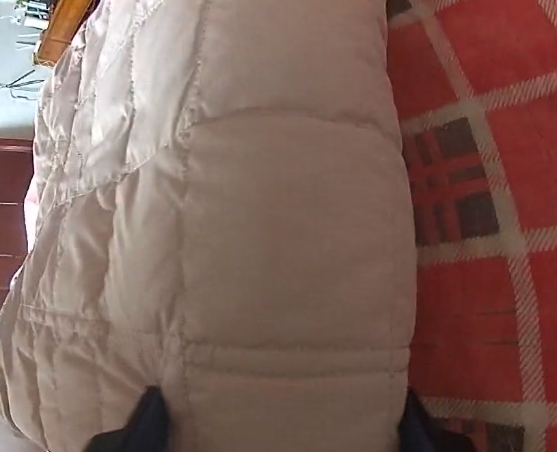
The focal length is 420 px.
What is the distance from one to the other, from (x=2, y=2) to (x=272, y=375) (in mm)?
3769

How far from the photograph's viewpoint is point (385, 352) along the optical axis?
0.100 metres

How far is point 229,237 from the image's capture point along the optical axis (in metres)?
0.106

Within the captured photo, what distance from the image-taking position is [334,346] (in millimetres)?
97

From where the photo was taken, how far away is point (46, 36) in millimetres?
2471

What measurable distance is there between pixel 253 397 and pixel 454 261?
0.256 feet

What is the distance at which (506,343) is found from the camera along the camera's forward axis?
112mm

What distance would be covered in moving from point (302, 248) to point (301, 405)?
0.125 feet

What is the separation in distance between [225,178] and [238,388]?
53 millimetres

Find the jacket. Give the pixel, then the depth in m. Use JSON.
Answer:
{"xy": [253, 199], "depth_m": 0.104}

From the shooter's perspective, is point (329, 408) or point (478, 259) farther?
point (478, 259)

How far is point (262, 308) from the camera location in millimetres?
100

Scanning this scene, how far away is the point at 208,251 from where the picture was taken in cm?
10.8

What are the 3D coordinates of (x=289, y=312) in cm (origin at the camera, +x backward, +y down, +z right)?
(-9.9, 2.0, 0.3)

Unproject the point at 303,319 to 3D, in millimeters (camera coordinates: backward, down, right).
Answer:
(-98, 22, 6)

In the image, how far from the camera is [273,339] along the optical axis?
9.8cm
